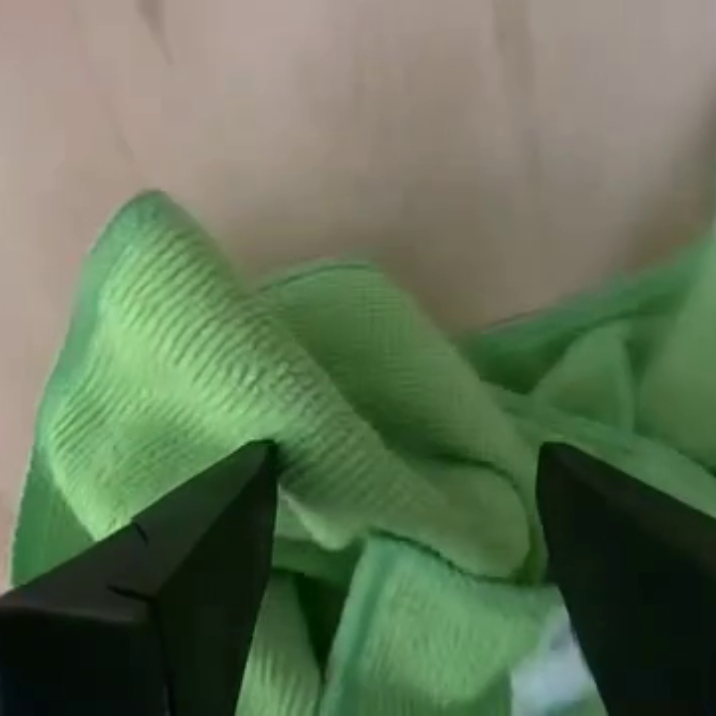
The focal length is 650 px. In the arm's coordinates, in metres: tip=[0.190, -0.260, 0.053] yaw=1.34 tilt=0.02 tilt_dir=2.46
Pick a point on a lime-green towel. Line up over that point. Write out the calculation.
Lime-green towel: pixel (315, 458)
Where the gripper would land: (414, 466)
Offset right in the image ≈ -0.017 m
Offset up in the image ≈ 0.003 m
Image right, in the arm's axes = (cos(yaw), sin(yaw)) = (cos(1.34), sin(1.34)) = (0.229, 0.973)
Image up, in the arm's axes = (-sin(yaw), cos(yaw)) = (-0.973, 0.229)
Move = offset right × image right + offset up × image up = -0.017 × (0.229, 0.973) + 0.003 × (-0.973, 0.229) = (-0.007, -0.016) m
Target = tip + move = (0.190, -0.260) + (-0.007, -0.016) = (0.183, -0.276) m
Length of the move = √((-0.007)² + (-0.016)²) = 0.017 m
Lined up before the move (within 0.02 m)? 0.017 < 0.02, so yes
